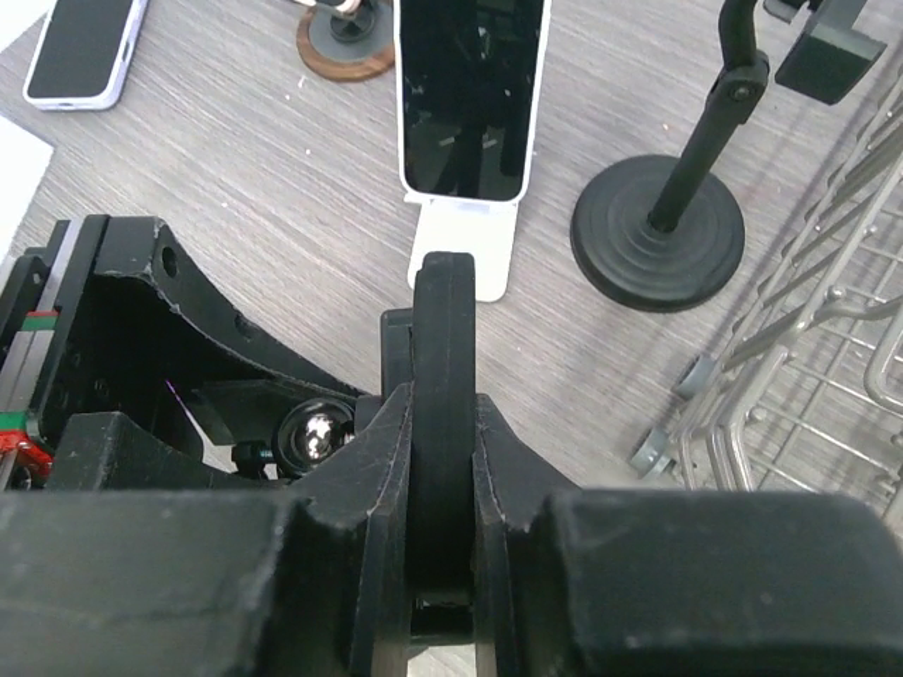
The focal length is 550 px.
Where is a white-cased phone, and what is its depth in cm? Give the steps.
Pixel: (469, 92)
Opposite edges: (397, 150), (532, 150)
Apparent size = 532 - 397 = 135 px
True size ~ 7.6 cm
Depth = focal length * true size / apparent size = 550 * 7.6 / 135 = 31.0 cm
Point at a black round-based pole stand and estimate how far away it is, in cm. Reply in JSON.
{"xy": [656, 233], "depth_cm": 35.1}
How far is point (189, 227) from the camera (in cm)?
39.8
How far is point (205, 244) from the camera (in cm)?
39.3
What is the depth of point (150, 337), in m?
0.14
